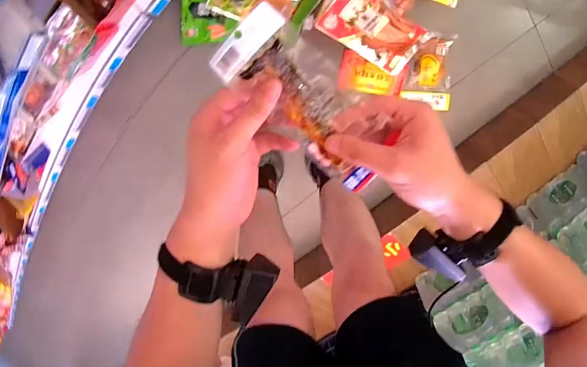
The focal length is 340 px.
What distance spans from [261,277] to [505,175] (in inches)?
38.13

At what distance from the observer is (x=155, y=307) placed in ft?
0.954

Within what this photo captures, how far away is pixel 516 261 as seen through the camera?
279 millimetres

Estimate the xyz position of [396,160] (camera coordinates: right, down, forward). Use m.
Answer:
(0.085, -0.019, 0.275)

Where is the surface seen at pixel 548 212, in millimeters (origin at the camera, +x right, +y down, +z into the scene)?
(850, 103, 916)

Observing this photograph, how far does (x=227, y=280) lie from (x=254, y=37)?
0.214 m

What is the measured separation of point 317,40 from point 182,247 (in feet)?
4.776

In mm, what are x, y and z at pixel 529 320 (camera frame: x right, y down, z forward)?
(260, 159, 296)

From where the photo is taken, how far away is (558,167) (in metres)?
0.948

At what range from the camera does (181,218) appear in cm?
28.6

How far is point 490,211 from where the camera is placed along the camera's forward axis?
275 millimetres

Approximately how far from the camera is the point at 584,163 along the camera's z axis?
88.7 centimetres

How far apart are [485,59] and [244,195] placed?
935 millimetres

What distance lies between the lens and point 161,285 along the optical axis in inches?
11.51

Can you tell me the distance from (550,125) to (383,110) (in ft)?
3.064

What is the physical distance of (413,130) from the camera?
0.274 metres

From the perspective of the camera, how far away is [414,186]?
273 mm
